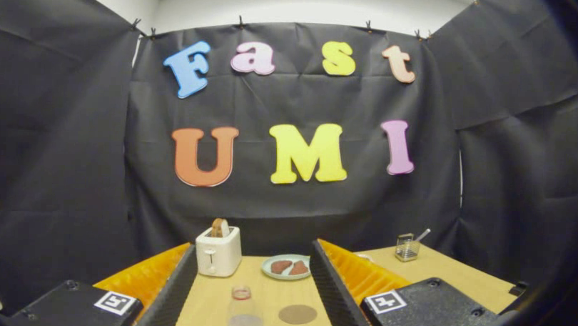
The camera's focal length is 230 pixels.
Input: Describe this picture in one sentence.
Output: A gripper with orange fingers faces a wooden table with a toaster, a plate of food and a few small items, in front of a black backdrop with colourful letters spelling "Fast UMI".
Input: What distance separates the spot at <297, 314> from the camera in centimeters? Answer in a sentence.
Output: From where the picture was taken, the spot at <297, 314> is about 48.2 centimeters away.
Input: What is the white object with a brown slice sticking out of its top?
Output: It is a toaster with bread in it.
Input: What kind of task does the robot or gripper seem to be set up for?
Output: It seems to be set up for handling food and kitchen items on a table, perhaps to prepare breakfast.
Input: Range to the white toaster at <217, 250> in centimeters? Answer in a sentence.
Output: Looking through the camera, the white toaster at <217, 250> is about 70.5 centimeters away.
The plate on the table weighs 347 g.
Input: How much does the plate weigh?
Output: 347 g
